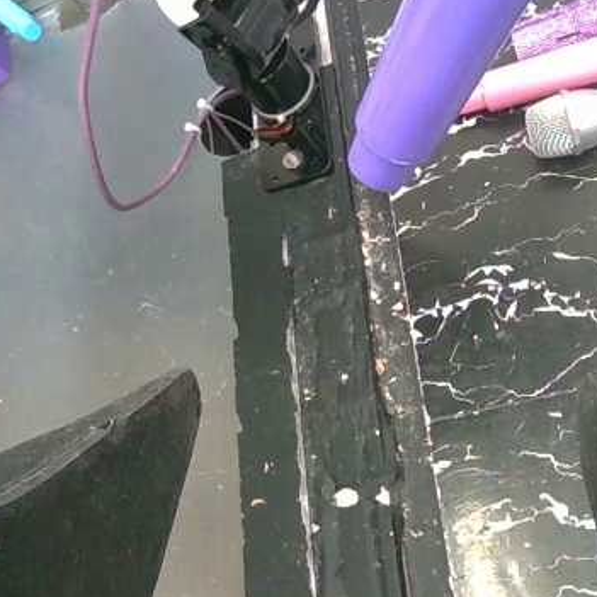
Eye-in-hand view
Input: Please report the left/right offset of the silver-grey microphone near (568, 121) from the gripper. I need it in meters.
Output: 0.130 meters to the right.
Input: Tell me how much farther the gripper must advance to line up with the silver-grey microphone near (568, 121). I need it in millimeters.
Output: About 328 millimeters.
